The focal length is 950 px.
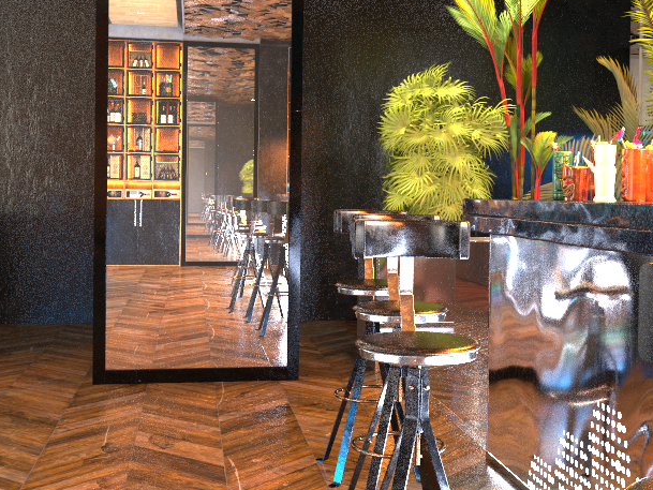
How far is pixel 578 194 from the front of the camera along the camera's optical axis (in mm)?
3585

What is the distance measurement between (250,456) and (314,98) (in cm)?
499

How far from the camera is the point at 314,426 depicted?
486 centimetres

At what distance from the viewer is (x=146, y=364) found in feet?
19.5

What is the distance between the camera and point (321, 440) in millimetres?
4586

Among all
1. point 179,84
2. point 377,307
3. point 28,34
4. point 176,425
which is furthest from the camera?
point 28,34

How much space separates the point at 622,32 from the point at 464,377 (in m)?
4.62

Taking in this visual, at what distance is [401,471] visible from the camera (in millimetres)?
2428

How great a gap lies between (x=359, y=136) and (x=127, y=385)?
3800mm

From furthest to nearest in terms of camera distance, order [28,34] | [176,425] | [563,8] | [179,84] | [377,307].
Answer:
1. [563,8]
2. [28,34]
3. [179,84]
4. [176,425]
5. [377,307]

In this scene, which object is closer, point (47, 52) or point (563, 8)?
point (47, 52)

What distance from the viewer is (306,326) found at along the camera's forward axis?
8.47 meters

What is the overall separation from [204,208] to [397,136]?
1334 mm

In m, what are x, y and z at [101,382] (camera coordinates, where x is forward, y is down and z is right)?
(5.87, 0.83, -1.36)

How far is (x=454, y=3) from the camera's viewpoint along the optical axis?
8860 mm

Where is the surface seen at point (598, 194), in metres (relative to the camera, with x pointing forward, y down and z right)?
(3.39, -0.18, 0.98)

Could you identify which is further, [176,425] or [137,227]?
[137,227]

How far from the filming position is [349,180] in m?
8.81

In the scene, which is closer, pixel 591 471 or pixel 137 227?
pixel 591 471

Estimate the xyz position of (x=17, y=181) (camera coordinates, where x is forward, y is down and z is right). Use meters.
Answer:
(8.41, -0.55, -2.68)

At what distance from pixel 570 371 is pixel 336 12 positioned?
603 cm

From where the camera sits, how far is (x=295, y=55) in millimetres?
5926

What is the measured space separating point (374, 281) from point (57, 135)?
17.2ft
